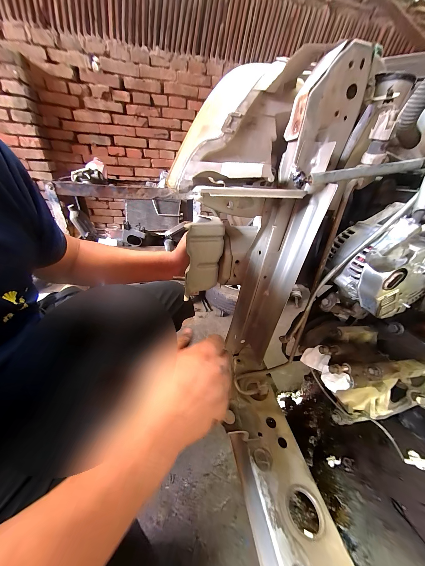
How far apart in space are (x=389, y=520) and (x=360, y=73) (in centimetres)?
108.3

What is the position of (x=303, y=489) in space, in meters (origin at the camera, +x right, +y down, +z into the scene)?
(0.127, 0.287, 0.273)

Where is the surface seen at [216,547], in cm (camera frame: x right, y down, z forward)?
(1.1, 71.5, 52.9)

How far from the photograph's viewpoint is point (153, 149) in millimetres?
1447

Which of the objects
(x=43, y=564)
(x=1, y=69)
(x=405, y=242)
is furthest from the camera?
(x=1, y=69)

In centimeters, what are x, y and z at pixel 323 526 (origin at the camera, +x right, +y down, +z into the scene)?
(13.9, 30.4, 24.4)

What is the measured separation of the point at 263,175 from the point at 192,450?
0.88 meters

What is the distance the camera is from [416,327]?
34.7cm

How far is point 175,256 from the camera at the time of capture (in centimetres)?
44.8

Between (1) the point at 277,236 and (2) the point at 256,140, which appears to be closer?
(2) the point at 256,140

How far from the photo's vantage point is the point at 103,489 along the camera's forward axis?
149 mm

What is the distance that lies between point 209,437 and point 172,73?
200.6 cm

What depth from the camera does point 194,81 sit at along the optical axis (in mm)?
1273

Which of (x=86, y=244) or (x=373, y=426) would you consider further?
(x=373, y=426)

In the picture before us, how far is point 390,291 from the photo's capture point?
0.26 m

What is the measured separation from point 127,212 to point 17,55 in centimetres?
93.8

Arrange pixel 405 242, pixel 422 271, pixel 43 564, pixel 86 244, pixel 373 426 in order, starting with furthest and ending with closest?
1. pixel 373 426
2. pixel 86 244
3. pixel 422 271
4. pixel 405 242
5. pixel 43 564

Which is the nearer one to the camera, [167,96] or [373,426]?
[373,426]

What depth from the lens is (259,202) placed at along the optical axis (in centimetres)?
29.4

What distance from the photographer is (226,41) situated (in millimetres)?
1262

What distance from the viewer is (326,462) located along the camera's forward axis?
27.33 inches

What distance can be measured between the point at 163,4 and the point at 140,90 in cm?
41.7

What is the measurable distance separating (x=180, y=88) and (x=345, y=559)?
77.24 inches
